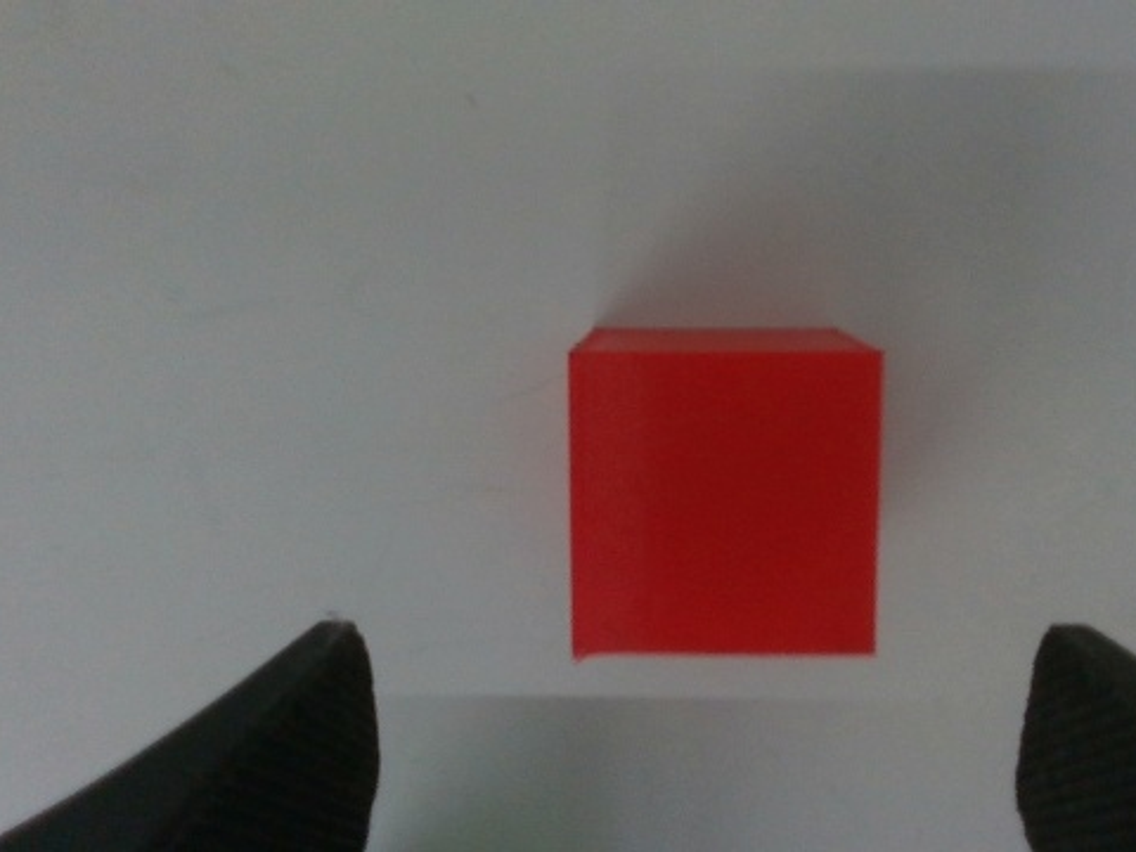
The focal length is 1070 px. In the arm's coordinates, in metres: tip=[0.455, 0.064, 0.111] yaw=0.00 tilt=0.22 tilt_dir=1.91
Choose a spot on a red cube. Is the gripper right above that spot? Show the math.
Red cube: pixel (723, 415)
Where the gripper would land: (703, 571)
Gap right in the picture ≈ 0.002 m
Gap up in the picture ≈ 0.025 m
Picture right, in the arm's axes = (cos(yaw), sin(yaw)) = (cos(0.00), sin(0.00)) = (1.000, 0.000)
Picture up, in the arm's axes = (-sin(yaw), cos(yaw)) = (0.000, 1.000)
Move = gap right × picture right + gap up × picture up = 0.002 × (1.000, 0.000) + 0.025 × (0.000, 1.000) = (0.002, 0.025) m
Target = tip + move = (0.455, 0.064) + (0.002, 0.025) = (0.457, 0.089) m
Distance to move = √(0.002² + 0.025²) = 0.025 m
Lined up (within 0.02 m)? 0.025 ≥ 0.02, so no
